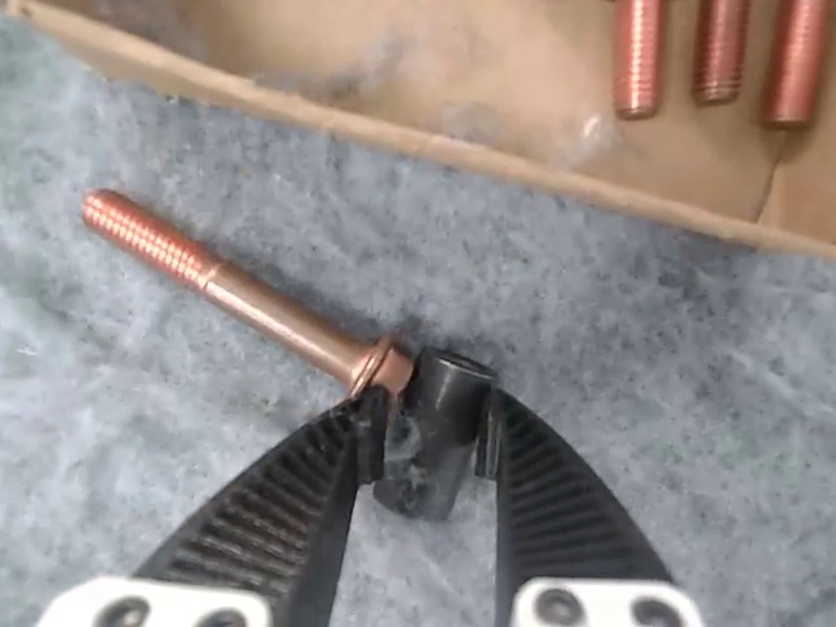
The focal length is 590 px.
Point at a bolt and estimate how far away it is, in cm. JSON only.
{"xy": [235, 288], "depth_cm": 12.0}
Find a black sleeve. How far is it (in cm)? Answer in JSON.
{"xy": [438, 438], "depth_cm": 11.9}
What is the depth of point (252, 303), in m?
0.121
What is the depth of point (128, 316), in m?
0.125
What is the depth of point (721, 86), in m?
0.124
